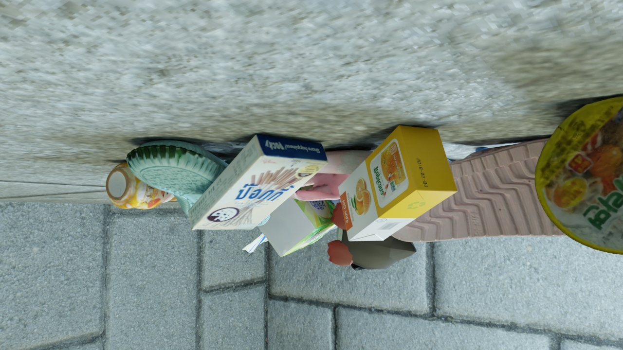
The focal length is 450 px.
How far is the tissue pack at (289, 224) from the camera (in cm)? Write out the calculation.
Edge pixels: (242, 249), (336, 202)
True size across the line of sight ≈ 18.5 cm
Size in pixels = sqrt((336 - 242)^2 + (249 - 202)^2) = 105 px
Distance from the camera = focal length * true size / size in pixels = 450 * 18.5 / 105 = 79.3 cm
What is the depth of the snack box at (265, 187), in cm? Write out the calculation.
Edge pixels: (200, 229), (302, 140)
True size across the line of sight ≈ 14.1 cm
Size in pixels = sqrt((302 - 200)^2 + (229 - 140)^2) = 135 px
Distance from the camera = focal length * true size / size in pixels = 450 * 14.1 / 135 = 47.0 cm
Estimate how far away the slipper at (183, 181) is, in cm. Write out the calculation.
Edge pixels: (132, 149), (198, 199)
True size across the line of sight ≈ 10.1 cm
Size in pixels = sqrt((198 - 132)^2 + (199 - 149)^2) = 83 px
Distance from the camera = focal length * true size / size in pixels = 450 * 10.1 / 83 = 54.8 cm
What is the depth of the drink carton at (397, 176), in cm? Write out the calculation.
Edge pixels: (344, 216), (444, 148)
True size across the line of sight ≈ 10.9 cm
Size in pixels = sqrt((444 - 344)^2 + (216 - 148)^2) = 121 px
Distance from the camera = focal length * true size / size in pixels = 450 * 10.9 / 121 = 40.5 cm
